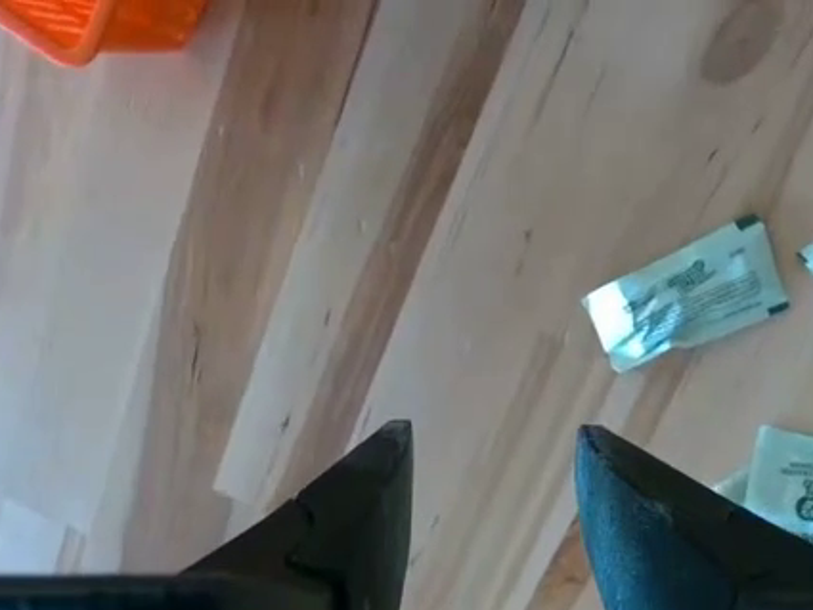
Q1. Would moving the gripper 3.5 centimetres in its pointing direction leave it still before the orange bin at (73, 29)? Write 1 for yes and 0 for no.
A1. 1

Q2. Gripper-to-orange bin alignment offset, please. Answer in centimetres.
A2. Left 11.1 centimetres, up 8.0 centimetres

